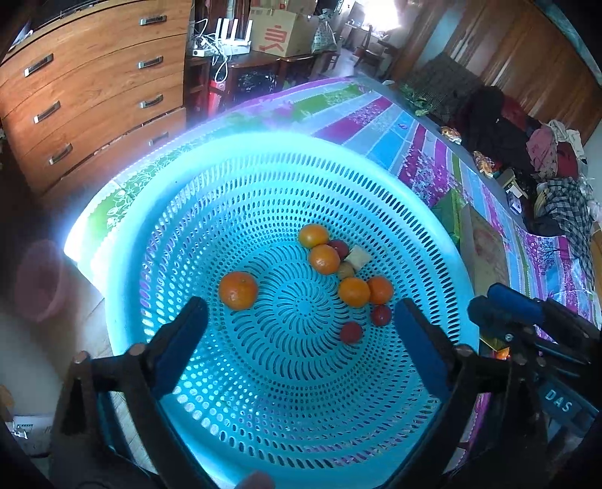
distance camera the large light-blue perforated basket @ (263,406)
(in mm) 176 millimeters.
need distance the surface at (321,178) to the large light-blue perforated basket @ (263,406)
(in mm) 270 millimeters.
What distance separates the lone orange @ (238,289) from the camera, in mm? 212 millimeters.
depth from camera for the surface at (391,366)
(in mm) 229 millimeters.
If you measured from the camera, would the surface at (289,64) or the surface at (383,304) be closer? The surface at (383,304).
